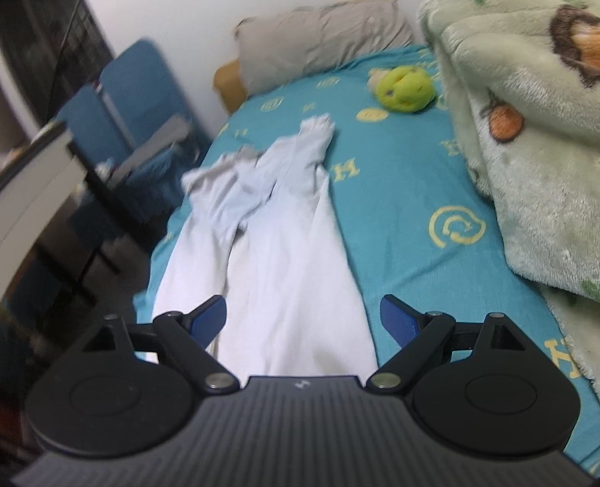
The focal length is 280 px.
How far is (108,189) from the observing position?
75.5cm

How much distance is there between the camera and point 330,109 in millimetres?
654

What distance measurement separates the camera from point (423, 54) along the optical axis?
0.76 m

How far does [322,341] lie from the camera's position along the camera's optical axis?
0.805 feet

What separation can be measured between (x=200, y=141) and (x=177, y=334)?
124.5 centimetres

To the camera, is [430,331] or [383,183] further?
[383,183]

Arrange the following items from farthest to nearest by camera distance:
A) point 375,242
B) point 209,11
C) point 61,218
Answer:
point 61,218 > point 209,11 > point 375,242

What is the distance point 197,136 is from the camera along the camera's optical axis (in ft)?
3.74

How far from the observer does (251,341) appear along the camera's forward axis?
279 millimetres

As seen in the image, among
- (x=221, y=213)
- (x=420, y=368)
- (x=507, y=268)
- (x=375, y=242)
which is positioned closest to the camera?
(x=420, y=368)

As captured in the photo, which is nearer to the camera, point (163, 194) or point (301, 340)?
point (301, 340)

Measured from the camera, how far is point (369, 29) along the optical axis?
788 millimetres

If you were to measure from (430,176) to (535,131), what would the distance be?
0.711ft

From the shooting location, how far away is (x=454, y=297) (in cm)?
24.2

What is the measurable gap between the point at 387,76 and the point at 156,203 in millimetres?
997

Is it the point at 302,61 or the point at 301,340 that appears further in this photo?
the point at 302,61

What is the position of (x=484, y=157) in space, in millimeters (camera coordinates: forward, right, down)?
(244, 196, -89)

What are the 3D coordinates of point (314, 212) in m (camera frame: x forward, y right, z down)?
(0.362, 0.019, -0.040)

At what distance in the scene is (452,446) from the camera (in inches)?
1.44

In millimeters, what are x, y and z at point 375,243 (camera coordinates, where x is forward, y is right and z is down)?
(321, 87, 0)

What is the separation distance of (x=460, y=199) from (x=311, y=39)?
0.87 metres

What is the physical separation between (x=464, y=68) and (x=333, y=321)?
28.1 cm

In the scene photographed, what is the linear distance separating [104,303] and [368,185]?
1.47 metres
